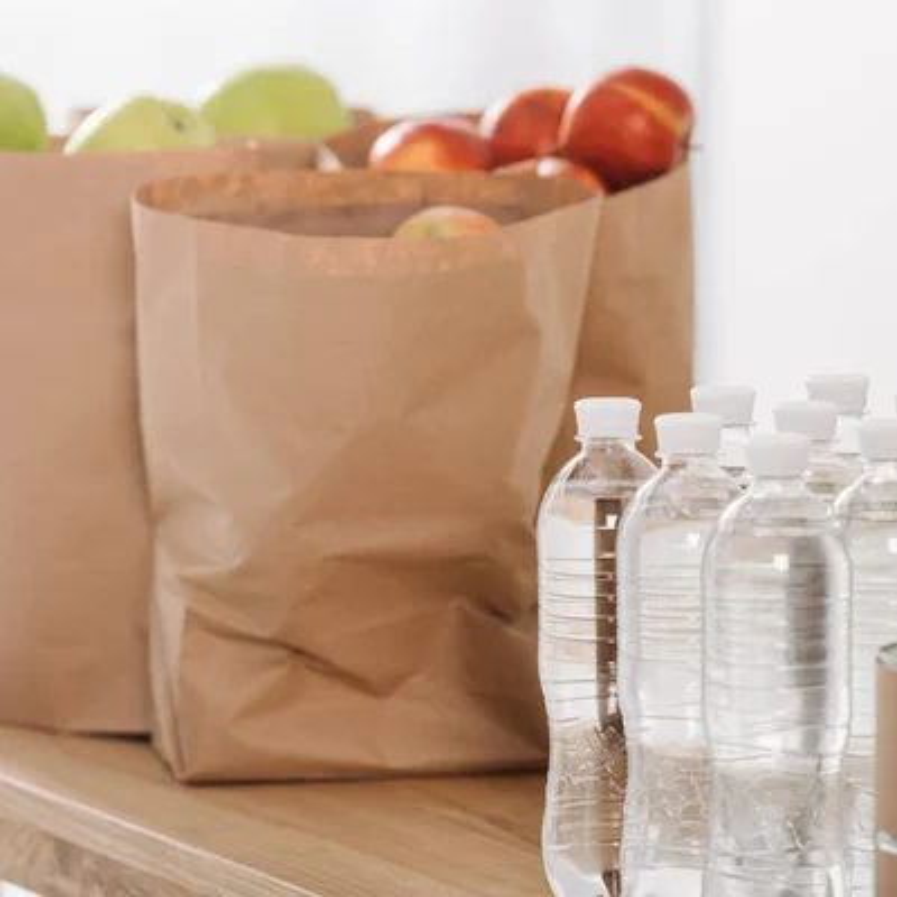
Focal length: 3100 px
As seen in the photo, which lies farther from the camera: the plastic water bottle near 667,658 or the green apple near 274,104?
Answer:
the green apple
Set the gripper width for the brown paper grocery bag near 350,469: how wide is it, in cm? A rough figure will do. Say it as you would aloud.
Answer:
twenty-one centimetres
How long would a straight line from the brown paper grocery bag near 350,469 to the plastic water bottle near 667,658 be, in cm? A rough figure will do. Say it as you would aloud.
Answer:
twenty-seven centimetres
Bigger object, the brown paper grocery bag near 350,469 or the plastic water bottle near 667,658? answer pls
Answer:
the brown paper grocery bag
In this picture, how far from the camera is the brown paper grocery bag near 350,469, in cm? A rough figure will do. Say it as you would aloud.
Answer:
one hundred sixty-three centimetres
What is the real-world size of the green apple near 274,104 at its longest, in cm? A rough figure will do. Say it as you would aloud.
Answer:
nine centimetres
